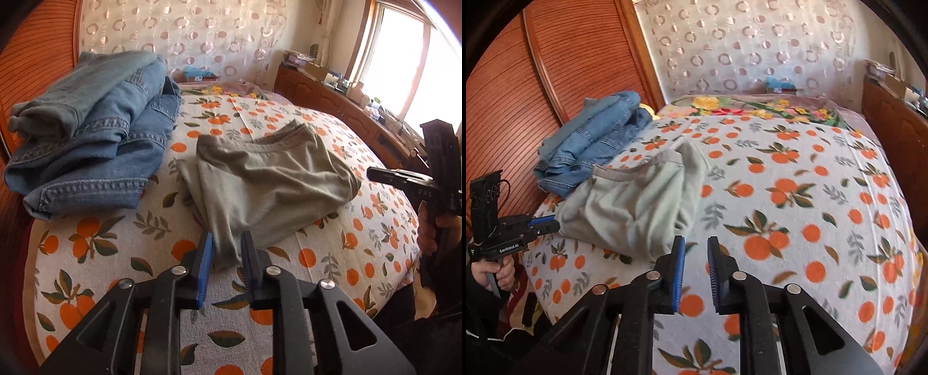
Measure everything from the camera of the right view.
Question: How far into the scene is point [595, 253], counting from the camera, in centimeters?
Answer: roughly 19.1cm

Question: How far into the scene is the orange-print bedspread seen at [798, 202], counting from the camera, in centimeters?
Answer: roughly 17.4cm

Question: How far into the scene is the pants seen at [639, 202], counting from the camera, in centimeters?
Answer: roughly 18.1cm

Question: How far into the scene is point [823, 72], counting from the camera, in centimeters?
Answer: roughly 109.7cm

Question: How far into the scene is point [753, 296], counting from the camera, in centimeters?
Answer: roughly 6.0cm

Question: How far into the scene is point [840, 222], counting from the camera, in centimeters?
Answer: roughly 14.2cm

